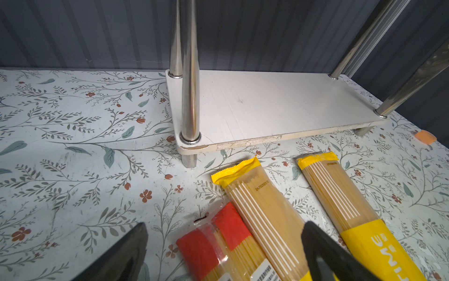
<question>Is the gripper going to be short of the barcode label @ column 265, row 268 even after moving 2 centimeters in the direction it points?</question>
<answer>Yes</answer>
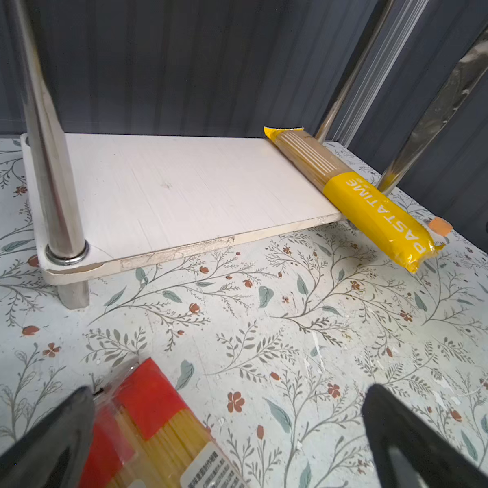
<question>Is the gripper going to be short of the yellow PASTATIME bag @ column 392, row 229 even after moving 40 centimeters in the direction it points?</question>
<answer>No</answer>
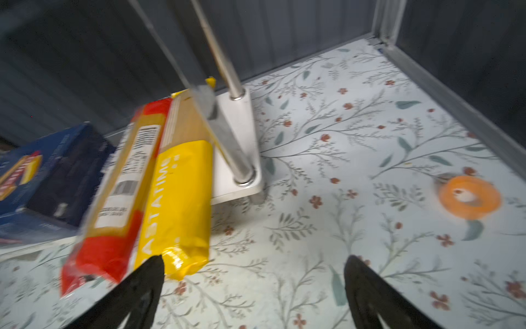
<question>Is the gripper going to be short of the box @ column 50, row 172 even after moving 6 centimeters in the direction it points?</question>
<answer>Yes</answer>
